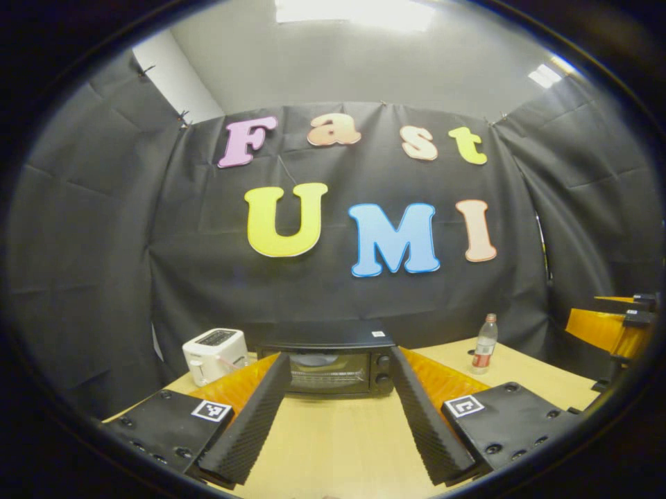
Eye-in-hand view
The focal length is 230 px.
Input: camera to pixel (377, 245) distance pls
Output: 33.7 inches
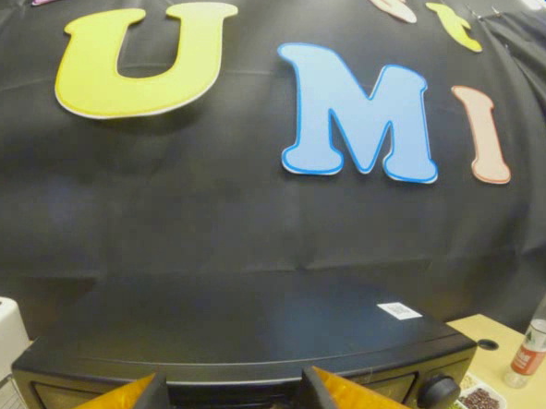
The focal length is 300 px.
Input: camera to pixel (23, 365) distance pls
Output: 4.3 inches
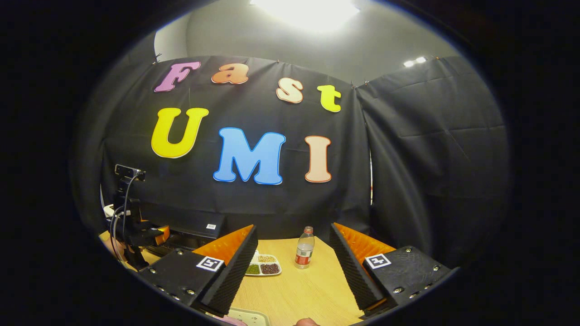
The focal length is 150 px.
Input: camera to pixel (172, 195) distance pls
Output: 20.1 inches
